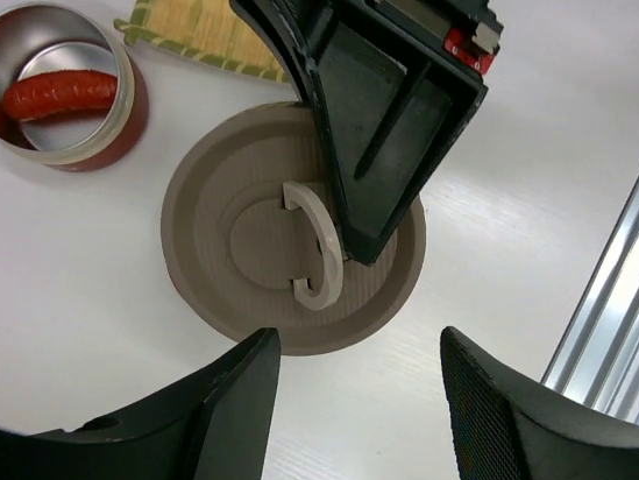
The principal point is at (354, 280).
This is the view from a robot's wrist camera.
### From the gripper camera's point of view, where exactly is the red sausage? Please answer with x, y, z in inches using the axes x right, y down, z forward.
(-9.4, -5.5, 13.5)

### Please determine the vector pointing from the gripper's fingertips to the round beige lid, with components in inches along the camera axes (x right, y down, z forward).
(-2.0, -1.3, 1.7)

